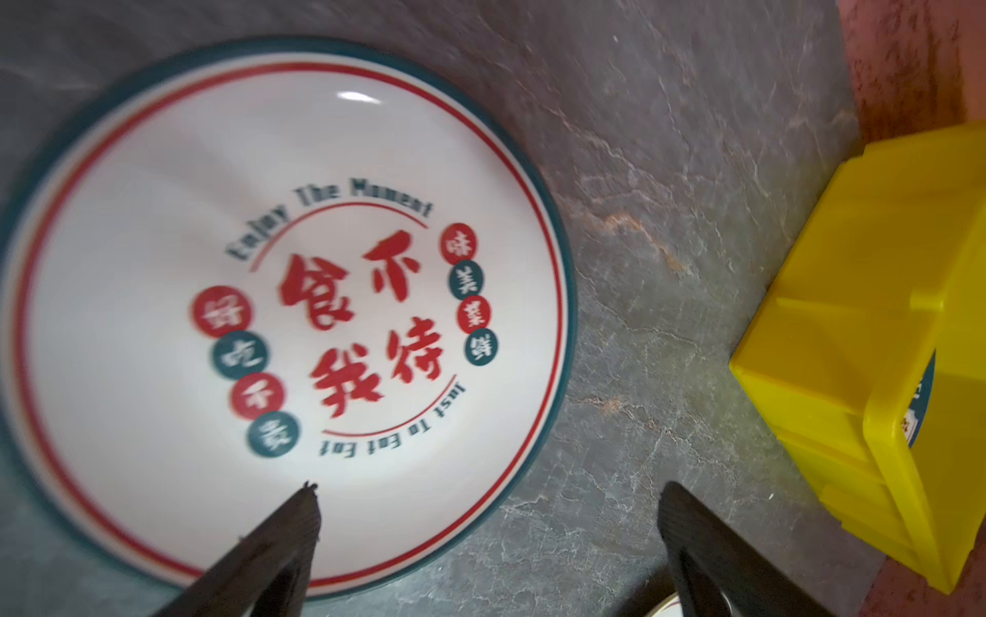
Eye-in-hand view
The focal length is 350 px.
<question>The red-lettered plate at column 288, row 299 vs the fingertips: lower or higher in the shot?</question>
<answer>higher</answer>
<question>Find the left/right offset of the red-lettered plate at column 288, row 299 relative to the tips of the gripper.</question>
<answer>left by 0.080 metres</answer>
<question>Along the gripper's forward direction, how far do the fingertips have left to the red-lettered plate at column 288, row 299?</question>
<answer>~0.063 metres</answer>
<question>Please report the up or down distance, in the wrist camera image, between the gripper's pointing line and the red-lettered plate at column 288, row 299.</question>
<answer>up by 0.028 metres</answer>
